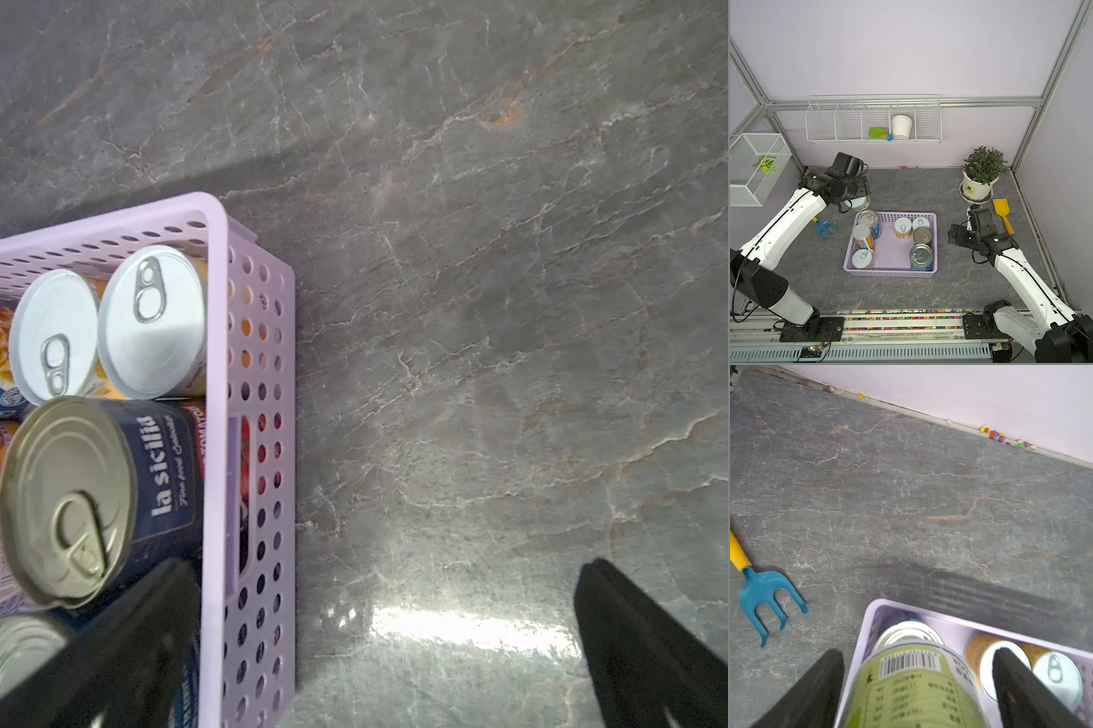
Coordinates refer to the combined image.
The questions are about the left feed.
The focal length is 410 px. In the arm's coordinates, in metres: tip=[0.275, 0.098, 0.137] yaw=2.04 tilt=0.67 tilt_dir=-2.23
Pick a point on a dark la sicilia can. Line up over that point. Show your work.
Dark la sicilia can: at (73, 497)
Where the gripper would land: (461, 493)
Offset right in the image ≈ -0.127 m
Offset up in the image ≈ 0.008 m
Image right, in the arm's axes = (cos(yaw), sin(yaw)) = (cos(2.04), sin(2.04)) = (-0.452, 0.892)
Image up, in the arm's axes = (-sin(yaw), cos(yaw)) = (-0.892, -0.452)
Move = offset right × image right + offset up × image up = -0.127 × (-0.452, 0.892) + 0.008 × (-0.892, -0.452) = (0.050, -0.117) m
New position = tip + move = (0.275, 0.098) + (0.050, -0.117) = (0.325, -0.019) m
Distance to move = √(0.050² + (-0.117)²) = 0.127 m
Lined up before the move (within 0.02 m)? 0.127 ≥ 0.02, so no
